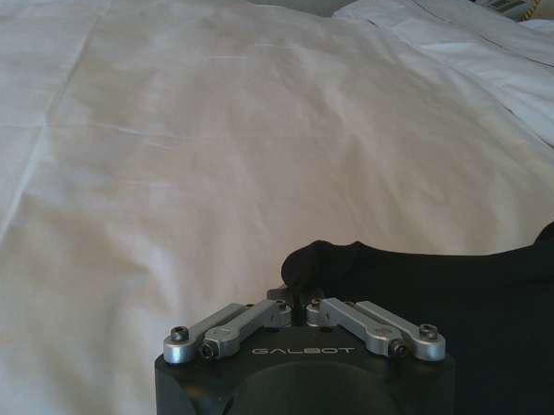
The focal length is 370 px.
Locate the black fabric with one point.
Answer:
(319, 262)

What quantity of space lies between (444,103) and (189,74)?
1.487 ft

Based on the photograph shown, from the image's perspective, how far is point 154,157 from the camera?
1.329 ft

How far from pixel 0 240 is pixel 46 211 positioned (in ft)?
0.139

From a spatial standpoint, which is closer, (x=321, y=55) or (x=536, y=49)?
(x=321, y=55)

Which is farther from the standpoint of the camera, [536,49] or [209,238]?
[536,49]

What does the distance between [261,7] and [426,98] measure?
63.8cm

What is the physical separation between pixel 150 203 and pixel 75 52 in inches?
14.59

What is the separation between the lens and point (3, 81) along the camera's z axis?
46.8 centimetres

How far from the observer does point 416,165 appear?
482mm

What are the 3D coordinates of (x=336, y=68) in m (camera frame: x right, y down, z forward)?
(0.114, -0.267, 0.712)

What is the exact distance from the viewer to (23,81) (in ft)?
1.553

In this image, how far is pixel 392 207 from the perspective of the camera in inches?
16.28

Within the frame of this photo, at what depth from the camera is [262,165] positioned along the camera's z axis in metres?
0.430

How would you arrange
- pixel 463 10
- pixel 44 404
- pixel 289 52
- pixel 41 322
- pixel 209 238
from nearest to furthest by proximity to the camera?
pixel 44 404, pixel 41 322, pixel 209 238, pixel 289 52, pixel 463 10

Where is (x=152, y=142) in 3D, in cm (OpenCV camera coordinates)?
(-14.3, -7.4, 42.5)

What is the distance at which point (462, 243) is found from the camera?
1.268 feet

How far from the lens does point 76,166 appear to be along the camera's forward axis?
364 mm
